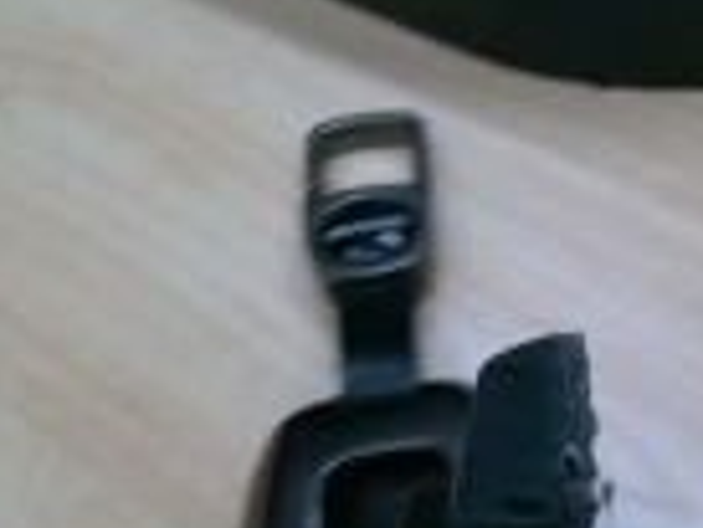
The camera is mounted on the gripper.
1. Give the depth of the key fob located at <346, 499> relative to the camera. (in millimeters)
132 millimetres.
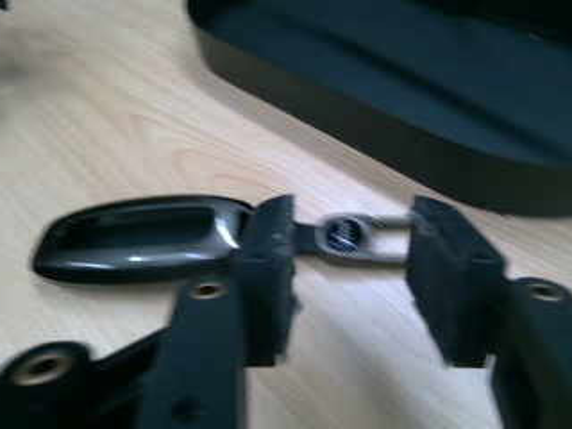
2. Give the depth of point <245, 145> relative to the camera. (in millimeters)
201 millimetres.
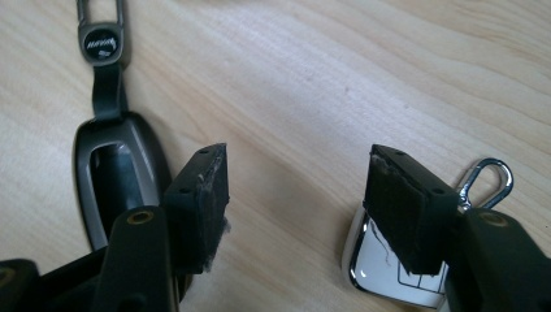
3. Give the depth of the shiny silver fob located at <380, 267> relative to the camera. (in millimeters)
135 millimetres.
